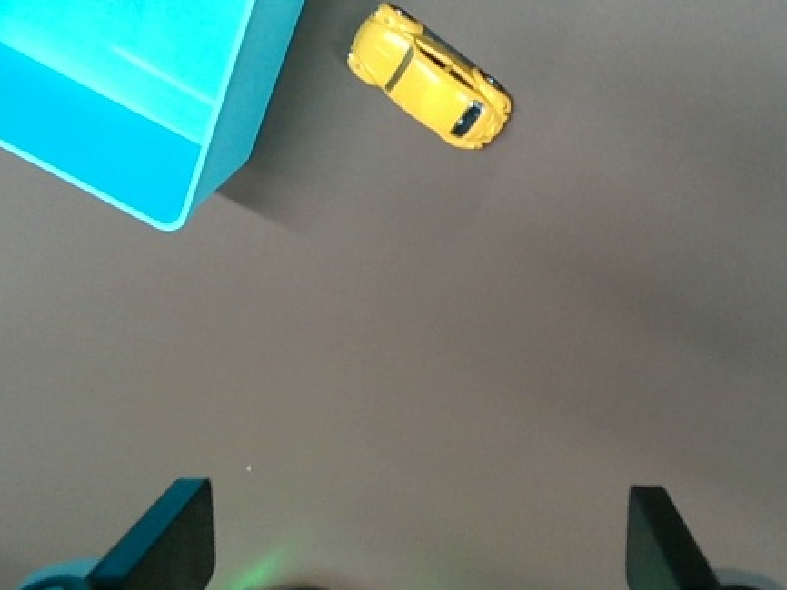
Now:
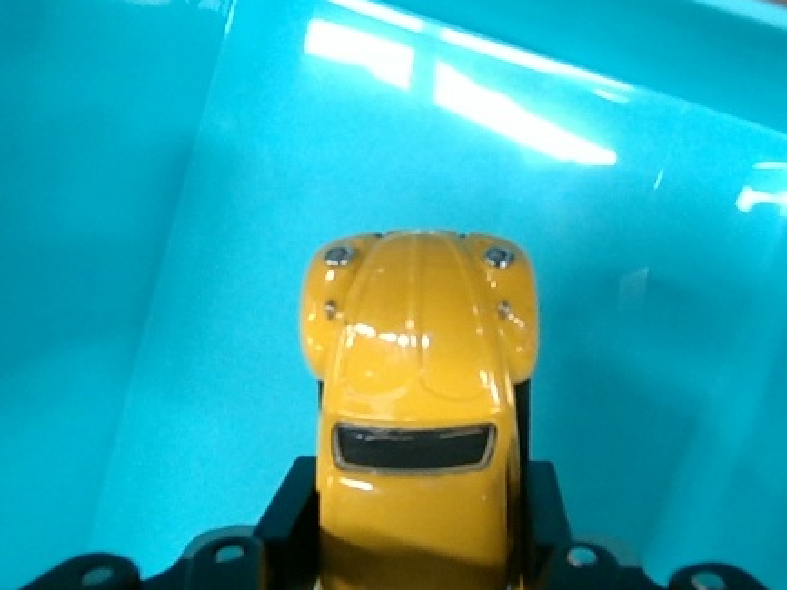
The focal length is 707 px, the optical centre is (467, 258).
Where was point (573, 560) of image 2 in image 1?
on the gripper
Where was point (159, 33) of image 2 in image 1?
out of view
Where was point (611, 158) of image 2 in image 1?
out of view
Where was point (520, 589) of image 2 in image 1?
moved
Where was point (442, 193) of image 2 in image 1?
out of view
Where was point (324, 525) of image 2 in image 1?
moved
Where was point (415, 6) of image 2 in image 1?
out of view
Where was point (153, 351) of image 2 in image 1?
out of view
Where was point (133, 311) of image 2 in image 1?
out of view
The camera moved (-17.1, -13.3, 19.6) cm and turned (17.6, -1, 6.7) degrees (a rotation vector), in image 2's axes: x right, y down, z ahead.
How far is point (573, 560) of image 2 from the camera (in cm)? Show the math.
Same point in image 1: it moves with the camera, so can't triangulate
Depth by eye ~ 11.9 cm
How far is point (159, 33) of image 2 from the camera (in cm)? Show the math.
Same point in image 1: out of view, so can't triangulate
Depth by eye ~ 23.8 cm
